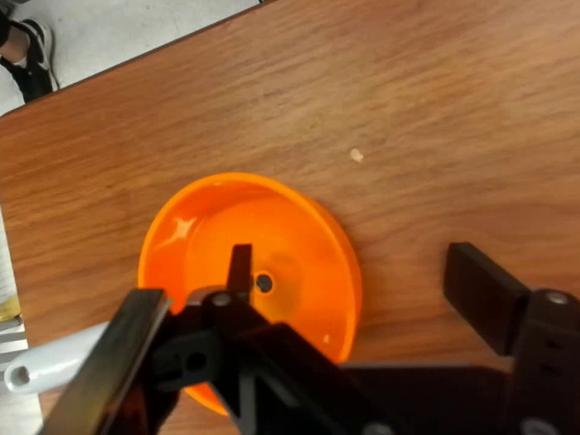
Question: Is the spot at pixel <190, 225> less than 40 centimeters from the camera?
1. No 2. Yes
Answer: 2

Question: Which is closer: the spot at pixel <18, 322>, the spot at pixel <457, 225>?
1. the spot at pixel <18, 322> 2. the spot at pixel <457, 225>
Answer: 2

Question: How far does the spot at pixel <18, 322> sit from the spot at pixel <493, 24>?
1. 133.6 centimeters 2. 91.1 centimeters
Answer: 1

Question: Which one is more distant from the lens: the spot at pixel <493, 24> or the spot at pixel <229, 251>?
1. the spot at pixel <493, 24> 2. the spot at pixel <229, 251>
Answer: 2

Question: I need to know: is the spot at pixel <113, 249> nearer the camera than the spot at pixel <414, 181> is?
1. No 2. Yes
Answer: 1

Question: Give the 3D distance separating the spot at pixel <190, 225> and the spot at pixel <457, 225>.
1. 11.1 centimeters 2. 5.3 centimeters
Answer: 1

